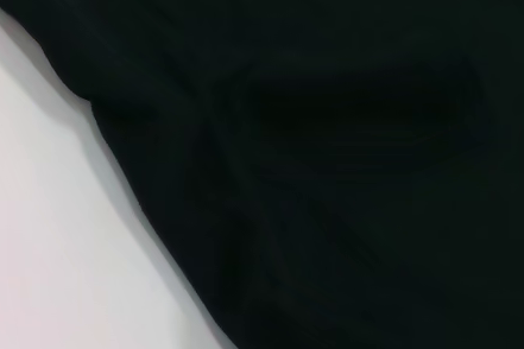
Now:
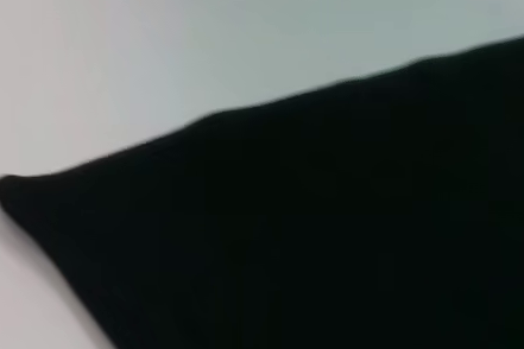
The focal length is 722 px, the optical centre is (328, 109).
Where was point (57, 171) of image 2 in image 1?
out of view
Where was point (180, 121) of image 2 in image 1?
out of view
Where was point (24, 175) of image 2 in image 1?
out of view
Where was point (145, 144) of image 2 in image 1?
out of view
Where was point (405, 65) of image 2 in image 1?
out of view
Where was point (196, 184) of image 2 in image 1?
out of view
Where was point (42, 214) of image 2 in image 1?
out of view
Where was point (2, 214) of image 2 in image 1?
out of view
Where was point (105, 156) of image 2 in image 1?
out of view
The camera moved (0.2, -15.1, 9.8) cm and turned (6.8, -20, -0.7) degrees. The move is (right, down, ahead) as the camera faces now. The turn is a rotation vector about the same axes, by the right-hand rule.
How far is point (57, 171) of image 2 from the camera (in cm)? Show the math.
Same point in image 1: out of view, so can't triangulate
Depth ≈ 37.4 cm
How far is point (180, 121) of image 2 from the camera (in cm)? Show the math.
Same point in image 1: out of view, so can't triangulate
Depth ≈ 41.6 cm
